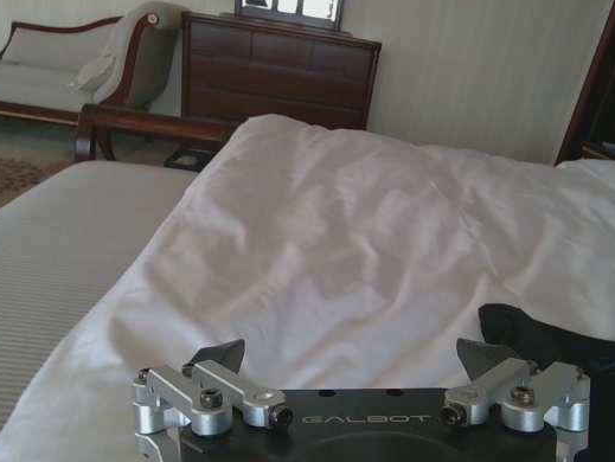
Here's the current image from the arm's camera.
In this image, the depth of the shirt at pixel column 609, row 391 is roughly 44 cm.
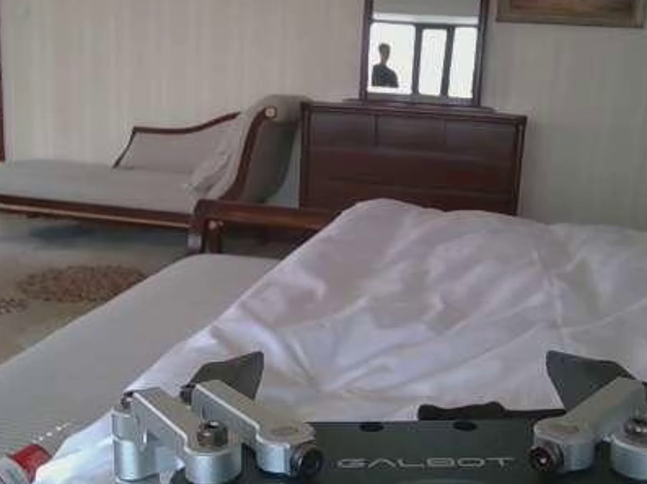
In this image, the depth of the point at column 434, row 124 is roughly 322 cm.
